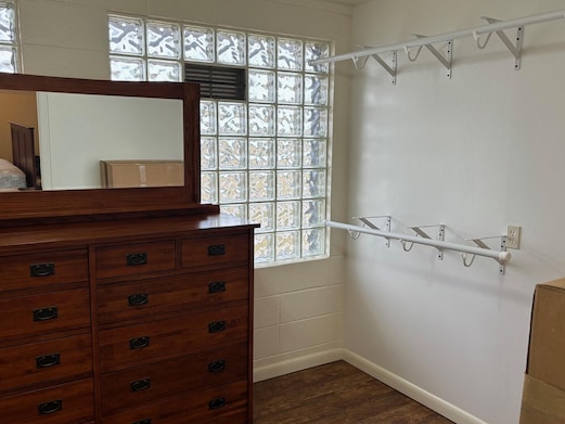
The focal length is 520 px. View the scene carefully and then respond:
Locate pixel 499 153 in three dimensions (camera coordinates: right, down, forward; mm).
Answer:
(950, -256, 2290)

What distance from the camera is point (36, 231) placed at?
2086 mm

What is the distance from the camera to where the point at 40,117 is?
226 cm

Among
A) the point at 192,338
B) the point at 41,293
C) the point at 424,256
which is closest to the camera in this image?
the point at 41,293

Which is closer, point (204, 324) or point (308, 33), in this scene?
point (204, 324)

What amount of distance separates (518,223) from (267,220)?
1.35 m

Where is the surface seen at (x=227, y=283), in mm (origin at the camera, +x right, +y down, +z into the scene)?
(-245, 318, 2322)

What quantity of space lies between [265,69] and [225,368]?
158 cm

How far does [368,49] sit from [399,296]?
134 cm

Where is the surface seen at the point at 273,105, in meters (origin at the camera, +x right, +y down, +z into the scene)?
(-0.05, -0.59, 2.94)

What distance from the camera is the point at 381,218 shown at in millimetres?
2946

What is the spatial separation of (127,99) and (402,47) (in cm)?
130

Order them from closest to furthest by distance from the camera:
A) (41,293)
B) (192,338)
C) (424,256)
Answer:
(41,293) < (192,338) < (424,256)

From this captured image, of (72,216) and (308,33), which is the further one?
(308,33)

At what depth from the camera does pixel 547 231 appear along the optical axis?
83.3 inches

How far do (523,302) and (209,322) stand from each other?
1.36 m

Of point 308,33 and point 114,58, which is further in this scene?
point 308,33

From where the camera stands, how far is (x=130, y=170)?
8.04ft

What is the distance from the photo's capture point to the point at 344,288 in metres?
3.26

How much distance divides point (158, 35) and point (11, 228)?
1.14 m

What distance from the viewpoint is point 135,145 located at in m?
2.45

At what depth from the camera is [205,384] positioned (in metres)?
2.33

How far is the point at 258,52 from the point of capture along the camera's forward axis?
287 cm
